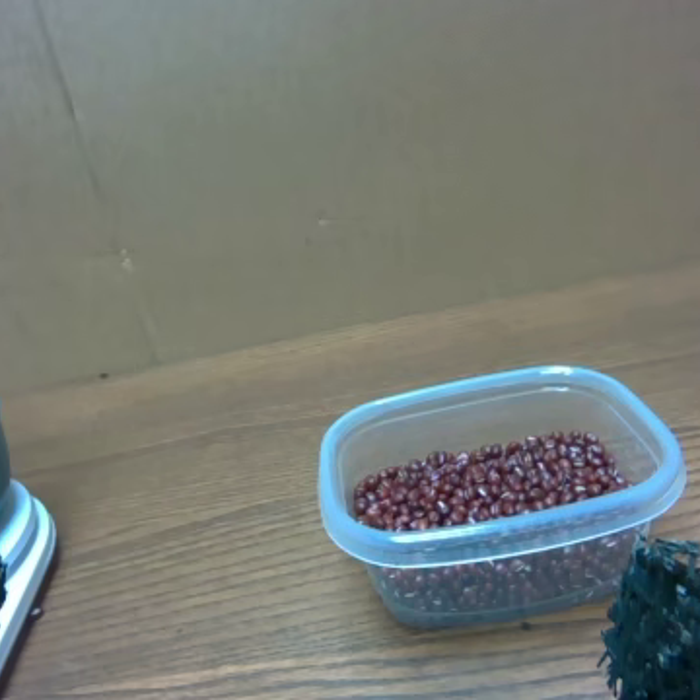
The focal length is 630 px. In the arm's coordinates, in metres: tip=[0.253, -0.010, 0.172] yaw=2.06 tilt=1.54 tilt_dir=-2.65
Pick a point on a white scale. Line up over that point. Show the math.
White scale: at (24, 533)
Where the gripper would land: below the picture
Offset right in the picture ~ -0.211 m
Offset up in the picture ~ 0.217 m
Picture right, in the arm's axes = (cos(yaw), sin(yaw)) = (cos(2.06), sin(2.06)) = (-0.470, 0.883)
Picture up, in the arm's axes = (-sin(yaw), cos(yaw)) = (-0.883, -0.470)
Move = offset right * picture right + offset up * picture up = -0.211 * (-0.470, 0.883) + 0.217 * (-0.883, -0.470) = (-0.092, -0.288) m
Target = tip + move = (0.253, -0.010) + (-0.092, -0.288) = (0.161, -0.298) m
Length of the move = sqrt((-0.092)**2 + (-0.288)**2) = 0.302 m
Lined up already (within 0.02 m)? 0.302 >= 0.02, so no
